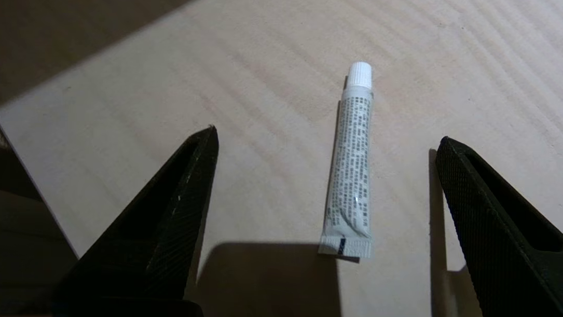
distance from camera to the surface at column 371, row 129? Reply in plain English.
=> Close to 5.1 in.
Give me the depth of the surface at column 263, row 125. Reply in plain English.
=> It's 5.2 in away.
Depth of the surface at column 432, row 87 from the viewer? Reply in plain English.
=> 5.2 in or so.
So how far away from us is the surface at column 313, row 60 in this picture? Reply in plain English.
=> Somewhere near 5.5 in.
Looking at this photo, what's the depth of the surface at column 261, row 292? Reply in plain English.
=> Somewhere near 4.7 in.
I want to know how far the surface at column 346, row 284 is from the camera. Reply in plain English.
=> I'd estimate 4.6 in.
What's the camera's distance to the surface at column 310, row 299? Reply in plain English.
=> Roughly 4.6 in from the viewpoint.
